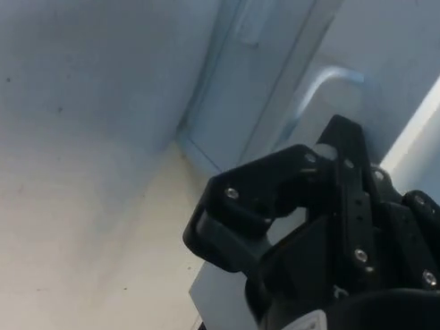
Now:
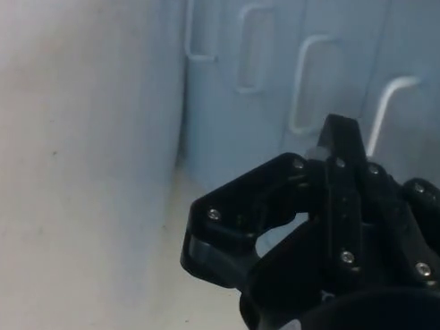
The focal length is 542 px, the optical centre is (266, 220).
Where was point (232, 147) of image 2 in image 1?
[262, 136]
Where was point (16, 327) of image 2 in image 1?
out of view
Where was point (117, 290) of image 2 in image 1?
[80, 256]
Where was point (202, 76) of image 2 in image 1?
[234, 57]
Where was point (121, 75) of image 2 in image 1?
[153, 40]
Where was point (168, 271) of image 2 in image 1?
[132, 240]
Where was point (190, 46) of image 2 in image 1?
[231, 26]
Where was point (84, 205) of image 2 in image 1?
[77, 168]
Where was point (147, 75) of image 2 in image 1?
[177, 44]
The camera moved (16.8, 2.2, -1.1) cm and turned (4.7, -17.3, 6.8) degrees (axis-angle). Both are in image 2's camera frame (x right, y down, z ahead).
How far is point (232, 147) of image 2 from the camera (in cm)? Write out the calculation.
In image 1: (262, 136)
Lens distortion: small
Without the rotation = (262, 136) rotated by (-4.7, 17.3, -6.8) degrees = (422, 170)
Shift in x = 422 - 232 = 190 px
Pixels from centre = 422 - 266 = 156 px
Depth = (focal length * move right - pixels from centre * move ahead) / shift = (542 * 16.8 - 156 * (-1.1)) / 190 = (9105.6 - (-171.6)) / 190 = 9277.2 / 190 = 48.8 cm
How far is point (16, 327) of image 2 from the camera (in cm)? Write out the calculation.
In image 1: out of view, so can't triangulate
Depth ≈ 60.0 cm
